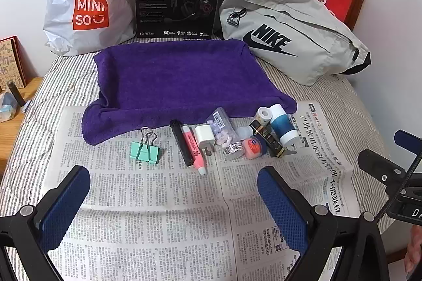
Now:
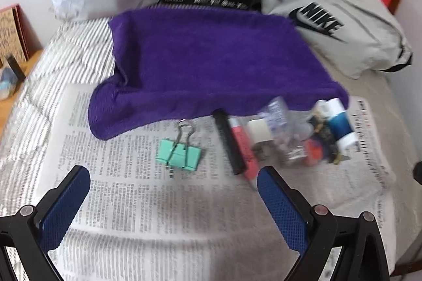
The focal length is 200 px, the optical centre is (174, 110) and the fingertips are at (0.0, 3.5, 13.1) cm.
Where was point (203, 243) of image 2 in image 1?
[162, 213]
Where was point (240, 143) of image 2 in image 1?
[190, 143]
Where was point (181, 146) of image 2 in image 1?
[145, 146]
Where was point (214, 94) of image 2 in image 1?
[171, 109]
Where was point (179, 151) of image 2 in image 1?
[144, 149]
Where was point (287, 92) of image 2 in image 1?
[234, 103]
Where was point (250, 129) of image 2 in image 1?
[196, 133]
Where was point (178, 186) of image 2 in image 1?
[144, 174]
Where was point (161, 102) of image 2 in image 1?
[133, 117]
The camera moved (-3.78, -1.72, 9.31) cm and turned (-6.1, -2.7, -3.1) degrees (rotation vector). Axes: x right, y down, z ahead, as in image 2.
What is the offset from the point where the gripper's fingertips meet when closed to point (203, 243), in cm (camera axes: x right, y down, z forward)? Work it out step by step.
In image 1: (162, 213)
Lens distortion: too large to triangulate
Estimated depth ≈ 15.5 cm
Right of the camera ≈ 2.7 cm
Down from the camera ≈ 12.5 cm
From the fingertips = (right, down, depth) - fingertips = (2.7, 12.5, 15.5) - (0.0, 3.5, 13.1) = (2.7, 9.0, 2.4) cm
Between the fingers? no
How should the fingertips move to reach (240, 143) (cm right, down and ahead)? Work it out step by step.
In image 1: (190, 143)
Lens distortion: too large to triangulate
Estimated depth ≈ 21.5 cm
Right of the camera ≈ 7.4 cm
Down from the camera ≈ 3.7 cm
From the fingertips = (right, down, depth) - fingertips = (7.4, 3.7, 21.5) - (0.0, 3.5, 13.1) = (7.4, 0.2, 8.4) cm
Between the fingers? no
